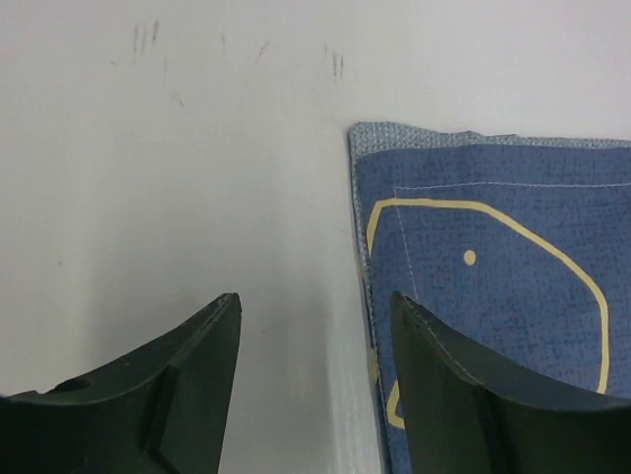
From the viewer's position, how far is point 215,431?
0.114m

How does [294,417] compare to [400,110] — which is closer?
[294,417]

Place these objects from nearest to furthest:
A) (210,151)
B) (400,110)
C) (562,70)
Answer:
(210,151)
(400,110)
(562,70)

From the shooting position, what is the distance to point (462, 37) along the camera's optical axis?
24.0cm

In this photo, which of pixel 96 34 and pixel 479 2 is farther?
pixel 479 2

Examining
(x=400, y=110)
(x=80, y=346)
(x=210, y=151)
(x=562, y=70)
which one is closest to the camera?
(x=80, y=346)

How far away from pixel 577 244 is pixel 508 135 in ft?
0.208

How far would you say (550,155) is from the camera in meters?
0.214

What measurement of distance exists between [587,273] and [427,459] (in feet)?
0.487

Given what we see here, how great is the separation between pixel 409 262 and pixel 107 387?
0.142m

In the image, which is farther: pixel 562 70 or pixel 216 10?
pixel 562 70

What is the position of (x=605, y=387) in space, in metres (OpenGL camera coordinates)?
(0.125, -0.065, -0.187)

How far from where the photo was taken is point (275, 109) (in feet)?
0.684

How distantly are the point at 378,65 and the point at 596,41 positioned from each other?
135mm

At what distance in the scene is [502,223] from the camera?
8.02 inches

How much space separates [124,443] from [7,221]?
15.4 cm

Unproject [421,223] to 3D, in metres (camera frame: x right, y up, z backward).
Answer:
(0.047, 0.006, -0.197)

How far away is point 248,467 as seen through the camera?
0.160 metres

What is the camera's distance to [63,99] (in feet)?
0.640

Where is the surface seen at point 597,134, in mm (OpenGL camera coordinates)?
(150, 54, -234)

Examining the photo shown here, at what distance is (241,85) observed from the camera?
0.690 ft

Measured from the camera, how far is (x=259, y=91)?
21.0 cm

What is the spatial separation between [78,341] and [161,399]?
0.362 feet
